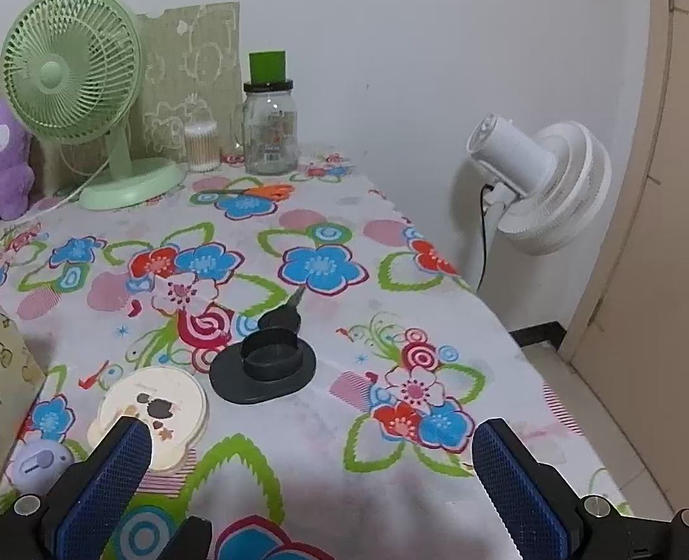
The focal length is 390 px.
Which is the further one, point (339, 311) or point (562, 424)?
point (339, 311)

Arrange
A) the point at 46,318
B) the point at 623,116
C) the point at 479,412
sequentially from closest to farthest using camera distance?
the point at 479,412, the point at 46,318, the point at 623,116

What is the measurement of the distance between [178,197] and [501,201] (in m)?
0.56

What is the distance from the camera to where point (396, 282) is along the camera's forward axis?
34.6 cm

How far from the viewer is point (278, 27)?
0.56 metres

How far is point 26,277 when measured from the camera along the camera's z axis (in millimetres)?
330

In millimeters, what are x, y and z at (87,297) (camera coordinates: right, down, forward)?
(-237, 13, 308)

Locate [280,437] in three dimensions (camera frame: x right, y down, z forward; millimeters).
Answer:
(-36, 90, 212)

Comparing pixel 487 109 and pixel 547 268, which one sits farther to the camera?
pixel 547 268

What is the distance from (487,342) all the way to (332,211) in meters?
0.25

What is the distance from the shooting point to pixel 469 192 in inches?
33.59

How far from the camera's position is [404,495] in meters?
0.18

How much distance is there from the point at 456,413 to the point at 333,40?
24.78 inches

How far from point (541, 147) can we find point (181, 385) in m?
0.70

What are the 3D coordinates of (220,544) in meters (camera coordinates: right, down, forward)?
(-0.059, 0.129, 0.154)

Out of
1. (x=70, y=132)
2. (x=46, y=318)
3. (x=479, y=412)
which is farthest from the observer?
(x=70, y=132)

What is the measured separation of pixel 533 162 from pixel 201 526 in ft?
2.37

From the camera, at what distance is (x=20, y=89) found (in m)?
0.33

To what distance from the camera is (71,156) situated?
555 millimetres

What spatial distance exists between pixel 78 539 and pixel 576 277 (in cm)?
138.3

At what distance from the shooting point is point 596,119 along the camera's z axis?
82.4 cm

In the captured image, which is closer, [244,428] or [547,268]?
[244,428]

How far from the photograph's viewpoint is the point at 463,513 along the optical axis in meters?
0.17
